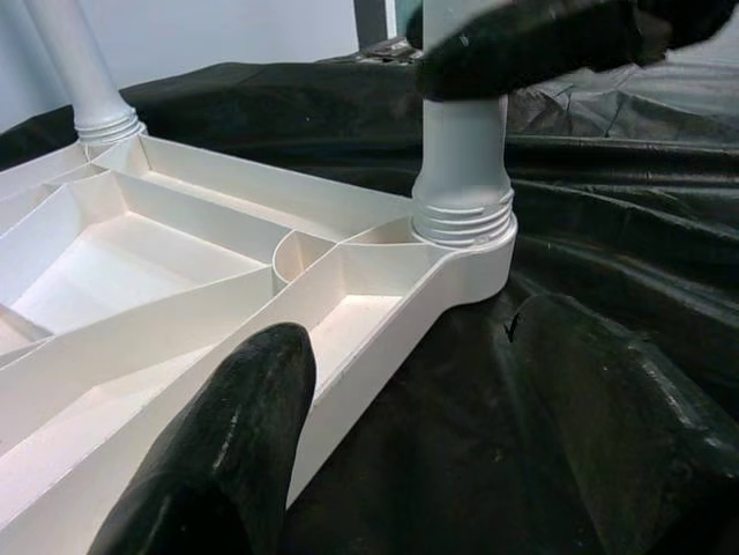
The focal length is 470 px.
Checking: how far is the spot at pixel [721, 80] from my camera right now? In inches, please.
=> 16.9 in
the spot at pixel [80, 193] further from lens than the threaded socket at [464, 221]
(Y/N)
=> Y
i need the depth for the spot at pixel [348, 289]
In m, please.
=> 0.233 m
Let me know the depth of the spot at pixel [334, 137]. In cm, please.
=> 37.5 cm
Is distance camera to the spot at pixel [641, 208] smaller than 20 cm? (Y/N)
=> N
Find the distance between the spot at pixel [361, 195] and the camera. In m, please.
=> 0.251 m
